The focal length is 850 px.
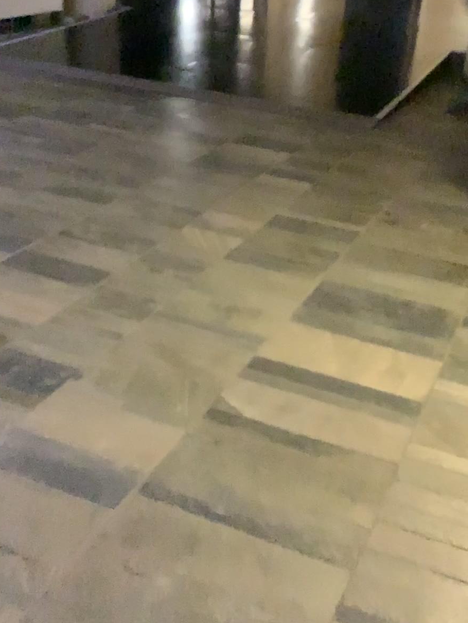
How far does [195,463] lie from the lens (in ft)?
7.89

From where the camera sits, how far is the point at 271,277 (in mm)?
3592

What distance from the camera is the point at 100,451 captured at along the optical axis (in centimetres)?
242

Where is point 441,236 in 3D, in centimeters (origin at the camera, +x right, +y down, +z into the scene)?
(102, -36, 415)

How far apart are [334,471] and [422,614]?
539 mm

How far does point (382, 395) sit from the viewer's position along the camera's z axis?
280cm

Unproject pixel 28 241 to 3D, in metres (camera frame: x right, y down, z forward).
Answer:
(-0.90, -0.31, 3.74)

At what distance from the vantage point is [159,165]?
485 cm

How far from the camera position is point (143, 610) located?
6.27 ft

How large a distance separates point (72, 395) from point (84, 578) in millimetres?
781

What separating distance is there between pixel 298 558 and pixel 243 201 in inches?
102

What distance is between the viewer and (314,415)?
2.67 m

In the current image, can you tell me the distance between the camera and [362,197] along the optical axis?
4.59 metres

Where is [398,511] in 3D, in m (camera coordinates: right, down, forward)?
(0.44, 0.53, 2.28)

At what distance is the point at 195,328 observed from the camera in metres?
3.12
